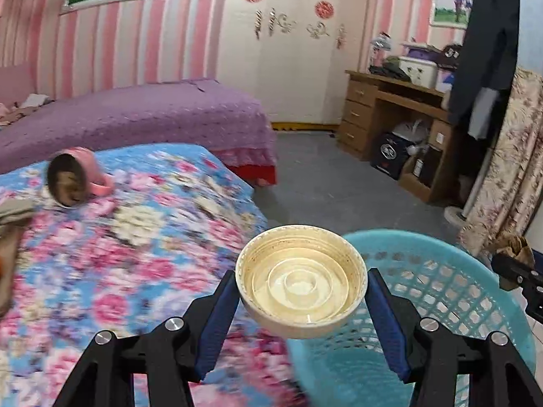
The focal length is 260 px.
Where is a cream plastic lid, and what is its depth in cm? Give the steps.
Location: (300, 281)
Endpoints: (237, 281), (366, 281)
Size in pixels = 366 - 237 = 129 px
Actual size: about 5.6 cm
Distance from the camera = focal length * actual size / size in pixels = 260 * 5.6 / 129 = 11.3 cm
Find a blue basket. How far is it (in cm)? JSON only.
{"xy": [446, 279], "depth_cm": 27.4}
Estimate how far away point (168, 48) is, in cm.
204.6
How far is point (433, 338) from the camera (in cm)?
6.2
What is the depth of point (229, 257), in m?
0.223
